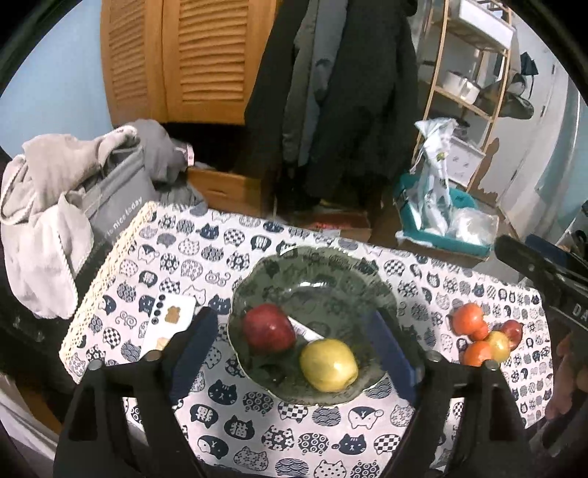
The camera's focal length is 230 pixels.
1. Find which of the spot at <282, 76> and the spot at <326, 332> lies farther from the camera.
spot at <282, 76>
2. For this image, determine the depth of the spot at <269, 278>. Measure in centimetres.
38.1
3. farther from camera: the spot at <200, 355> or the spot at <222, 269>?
spot at <222, 269>
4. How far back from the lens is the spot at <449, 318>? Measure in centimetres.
34.7
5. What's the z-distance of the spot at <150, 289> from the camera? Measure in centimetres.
33.5
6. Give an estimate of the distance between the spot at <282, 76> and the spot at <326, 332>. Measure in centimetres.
56.2
